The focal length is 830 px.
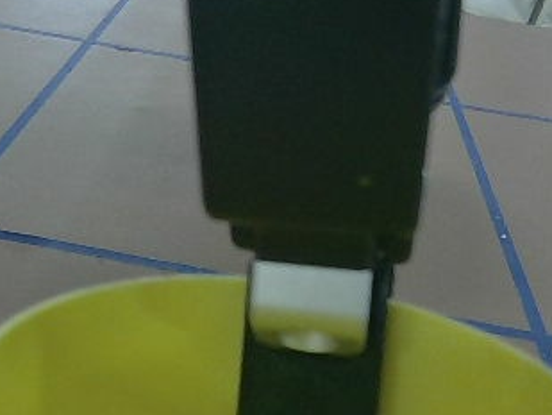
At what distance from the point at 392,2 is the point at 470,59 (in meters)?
0.973

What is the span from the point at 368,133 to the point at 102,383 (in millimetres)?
68

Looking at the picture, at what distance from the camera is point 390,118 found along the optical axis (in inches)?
4.94

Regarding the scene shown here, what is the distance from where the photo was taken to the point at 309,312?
0.472ft

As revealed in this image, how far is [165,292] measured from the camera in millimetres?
163

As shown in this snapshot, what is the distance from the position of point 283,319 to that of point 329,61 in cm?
4.6

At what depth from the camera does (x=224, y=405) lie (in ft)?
0.526

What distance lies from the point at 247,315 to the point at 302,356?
0.040ft

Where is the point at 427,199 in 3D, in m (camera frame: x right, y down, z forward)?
(0.123, -0.007, 0.690)

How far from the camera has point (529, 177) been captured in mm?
764

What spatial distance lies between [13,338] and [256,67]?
0.061 m

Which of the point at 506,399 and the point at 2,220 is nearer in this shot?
the point at 506,399

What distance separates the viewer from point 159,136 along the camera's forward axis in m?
0.702

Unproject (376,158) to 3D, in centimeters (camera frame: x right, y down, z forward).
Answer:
(1.5, -0.8, 13.0)

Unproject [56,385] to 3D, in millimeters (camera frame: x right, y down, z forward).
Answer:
(-39, 31, 144)

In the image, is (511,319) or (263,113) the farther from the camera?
(511,319)

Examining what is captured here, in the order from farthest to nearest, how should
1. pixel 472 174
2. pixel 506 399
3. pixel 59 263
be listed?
pixel 472 174, pixel 59 263, pixel 506 399

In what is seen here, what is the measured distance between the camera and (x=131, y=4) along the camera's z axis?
1.015 meters

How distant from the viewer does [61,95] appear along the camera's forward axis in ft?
2.425

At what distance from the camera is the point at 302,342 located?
14.1cm

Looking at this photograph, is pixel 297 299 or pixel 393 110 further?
pixel 297 299

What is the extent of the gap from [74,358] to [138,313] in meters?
0.016

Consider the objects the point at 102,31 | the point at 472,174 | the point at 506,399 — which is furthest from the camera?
the point at 102,31
